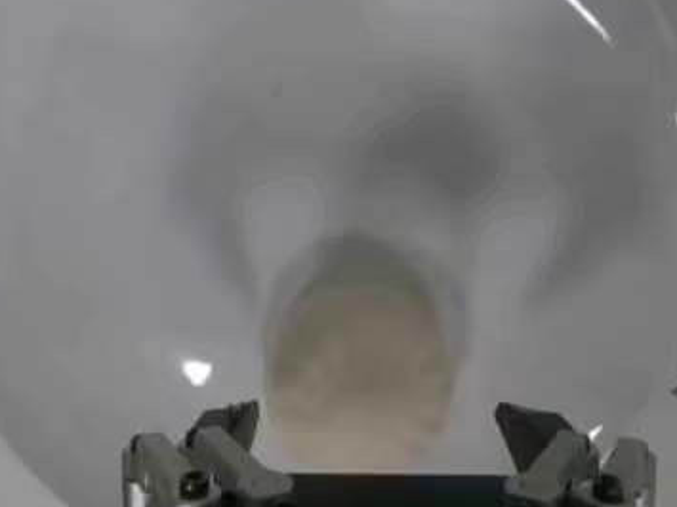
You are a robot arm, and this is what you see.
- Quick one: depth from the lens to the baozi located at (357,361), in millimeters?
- about 253 mm
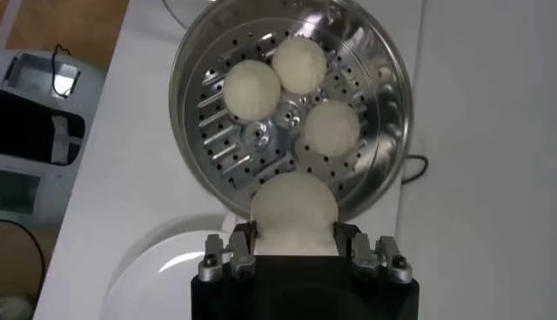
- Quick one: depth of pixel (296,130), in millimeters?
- about 403 mm
